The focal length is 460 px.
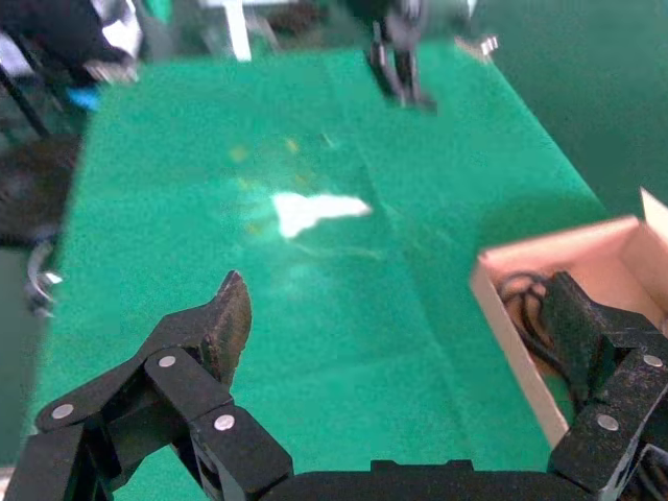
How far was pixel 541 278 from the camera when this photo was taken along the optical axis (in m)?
0.438

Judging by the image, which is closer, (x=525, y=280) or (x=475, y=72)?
(x=525, y=280)

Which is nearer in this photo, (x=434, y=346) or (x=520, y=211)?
(x=434, y=346)

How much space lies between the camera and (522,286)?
43.7cm

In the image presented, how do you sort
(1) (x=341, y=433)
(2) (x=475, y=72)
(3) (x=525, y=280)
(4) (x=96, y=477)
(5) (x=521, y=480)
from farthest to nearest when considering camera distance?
(2) (x=475, y=72) → (3) (x=525, y=280) → (1) (x=341, y=433) → (4) (x=96, y=477) → (5) (x=521, y=480)

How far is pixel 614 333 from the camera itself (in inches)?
4.18

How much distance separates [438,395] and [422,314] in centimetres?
8.0

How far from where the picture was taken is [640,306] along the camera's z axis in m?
0.427

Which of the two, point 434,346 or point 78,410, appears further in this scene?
point 434,346

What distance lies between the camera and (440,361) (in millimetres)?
398

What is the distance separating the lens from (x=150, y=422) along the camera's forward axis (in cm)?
9.9

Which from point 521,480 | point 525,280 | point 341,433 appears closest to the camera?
point 521,480

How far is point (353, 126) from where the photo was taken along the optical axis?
0.627 m

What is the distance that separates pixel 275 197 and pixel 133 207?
6.39 inches

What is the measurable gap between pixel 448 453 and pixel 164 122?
0.549 m

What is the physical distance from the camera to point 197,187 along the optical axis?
0.558 m

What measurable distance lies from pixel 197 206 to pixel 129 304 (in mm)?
139

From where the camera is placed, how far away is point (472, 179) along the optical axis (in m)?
0.550

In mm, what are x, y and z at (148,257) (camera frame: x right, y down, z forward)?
(-193, 7, 490)

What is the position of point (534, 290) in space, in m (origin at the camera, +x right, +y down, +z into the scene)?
(0.198, 0.040, 0.434)

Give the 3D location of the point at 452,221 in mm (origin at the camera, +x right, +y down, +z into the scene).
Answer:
(134, -32, 507)

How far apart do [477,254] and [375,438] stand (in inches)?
8.71

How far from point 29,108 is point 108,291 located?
5.558 ft
